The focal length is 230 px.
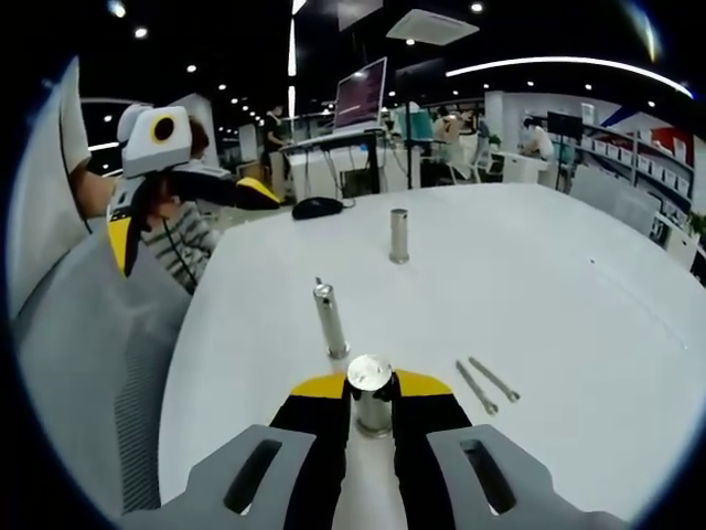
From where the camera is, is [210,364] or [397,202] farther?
[397,202]

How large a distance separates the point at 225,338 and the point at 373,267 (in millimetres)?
187

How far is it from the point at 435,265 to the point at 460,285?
48 millimetres

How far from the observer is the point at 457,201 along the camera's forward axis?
1.676 ft

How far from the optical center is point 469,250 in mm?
308

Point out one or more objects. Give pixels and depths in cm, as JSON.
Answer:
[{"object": "held pin", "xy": [372, 395], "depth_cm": 9.5}]

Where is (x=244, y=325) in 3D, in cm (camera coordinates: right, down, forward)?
(-12.2, 5.6, 20.9)

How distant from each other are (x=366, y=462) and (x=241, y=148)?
5630mm

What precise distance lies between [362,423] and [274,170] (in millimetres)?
3857

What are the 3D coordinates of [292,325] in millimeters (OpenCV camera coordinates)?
(-68, 52, 209)

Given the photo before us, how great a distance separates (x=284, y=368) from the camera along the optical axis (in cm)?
16.7

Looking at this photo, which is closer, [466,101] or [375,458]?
[375,458]

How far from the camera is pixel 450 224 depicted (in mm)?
387

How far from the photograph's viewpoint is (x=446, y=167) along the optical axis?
6.635ft

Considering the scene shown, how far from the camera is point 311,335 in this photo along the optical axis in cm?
19.7

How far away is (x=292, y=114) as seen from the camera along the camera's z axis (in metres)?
4.150

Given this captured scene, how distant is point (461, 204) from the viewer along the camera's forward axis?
49.0 centimetres

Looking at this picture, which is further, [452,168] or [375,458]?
[452,168]
